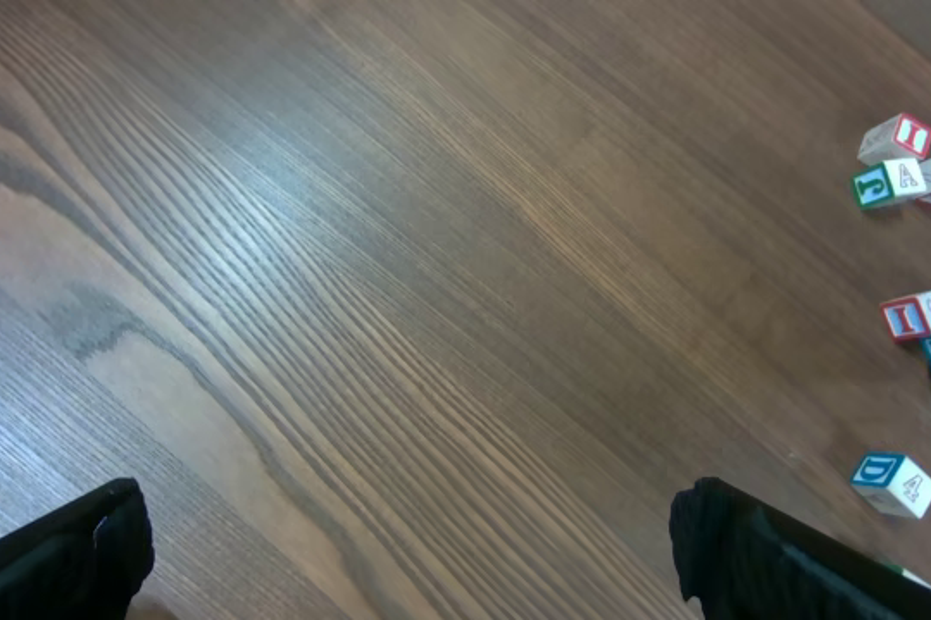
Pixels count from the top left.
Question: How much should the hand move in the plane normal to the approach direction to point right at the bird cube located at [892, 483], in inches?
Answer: 12.4 to the right and 7.6 down

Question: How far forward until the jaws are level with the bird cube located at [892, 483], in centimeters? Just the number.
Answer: 21.1

